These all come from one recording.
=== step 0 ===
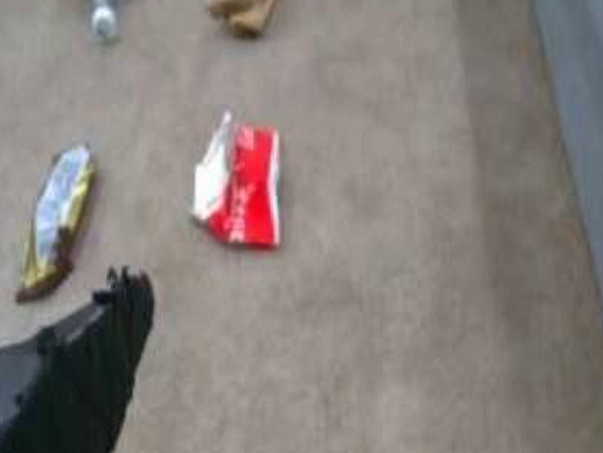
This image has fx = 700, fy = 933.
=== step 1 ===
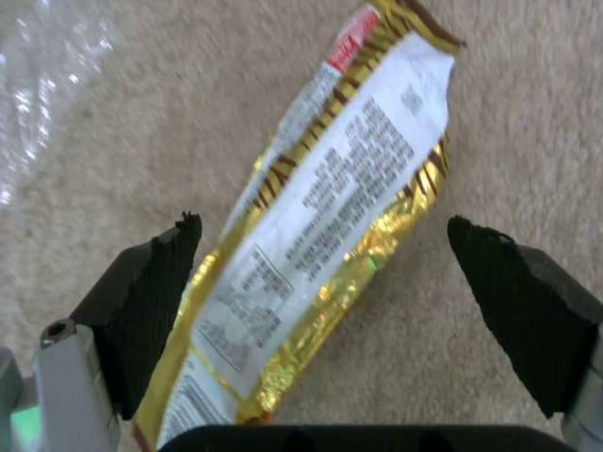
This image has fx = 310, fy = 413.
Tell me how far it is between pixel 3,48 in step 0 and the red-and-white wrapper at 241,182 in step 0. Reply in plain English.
Just about 0.493 m.
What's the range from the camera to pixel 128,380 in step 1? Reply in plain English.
About 0.074 m.
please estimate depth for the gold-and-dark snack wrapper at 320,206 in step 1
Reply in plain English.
Somewhere near 0.121 m.
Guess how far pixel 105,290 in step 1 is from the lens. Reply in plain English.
Its depth is about 0.078 m.
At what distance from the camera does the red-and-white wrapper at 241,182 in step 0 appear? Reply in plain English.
Estimated at 0.844 m.
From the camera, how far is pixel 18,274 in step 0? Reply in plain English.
Roughly 0.817 m.
